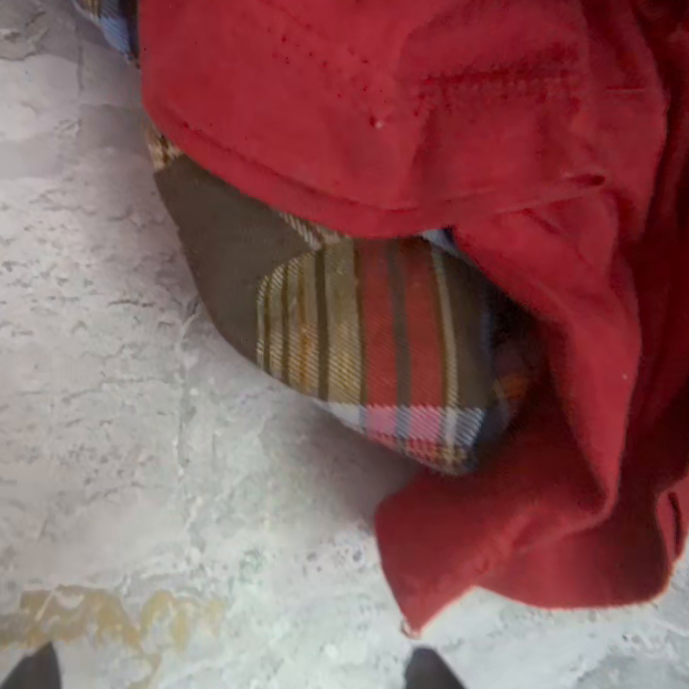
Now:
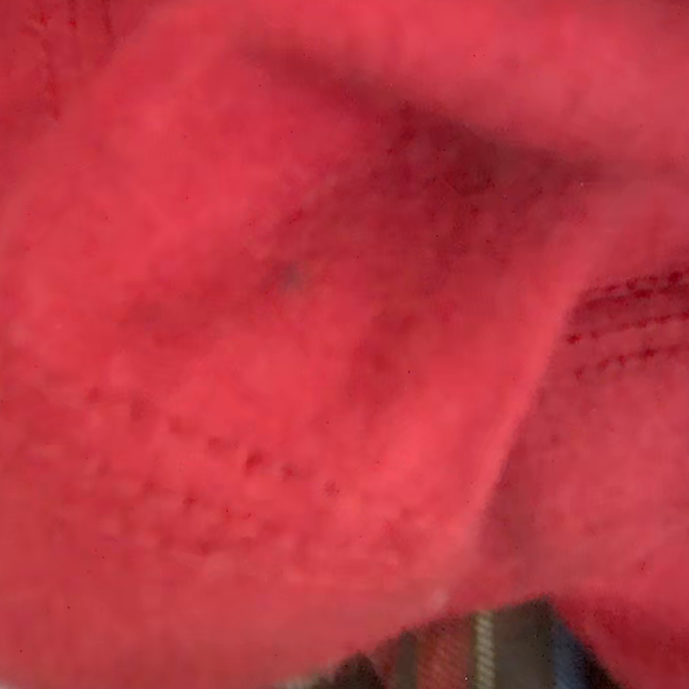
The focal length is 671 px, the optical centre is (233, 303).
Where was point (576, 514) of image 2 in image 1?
[464, 172]
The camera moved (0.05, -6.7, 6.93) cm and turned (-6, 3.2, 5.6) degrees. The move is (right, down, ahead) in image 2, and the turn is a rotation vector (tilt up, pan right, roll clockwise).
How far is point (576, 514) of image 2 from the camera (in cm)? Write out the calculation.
Match in image 1: (464, 172)
Lens distortion: small, but non-square pixels can throw off triangulation
Depth: about 7.3 cm
